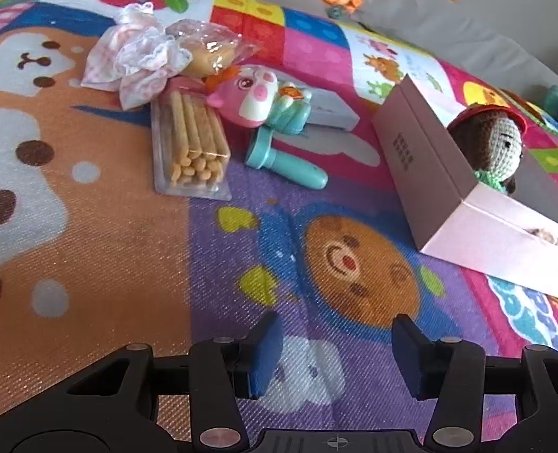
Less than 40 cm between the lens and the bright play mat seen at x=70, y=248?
Yes
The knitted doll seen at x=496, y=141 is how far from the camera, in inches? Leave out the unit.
10.5
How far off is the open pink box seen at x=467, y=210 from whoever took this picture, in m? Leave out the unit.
0.237
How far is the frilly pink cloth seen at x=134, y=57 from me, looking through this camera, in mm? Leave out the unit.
229
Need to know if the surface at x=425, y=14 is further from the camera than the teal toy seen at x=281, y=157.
Yes
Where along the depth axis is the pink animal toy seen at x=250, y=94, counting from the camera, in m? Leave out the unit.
0.229
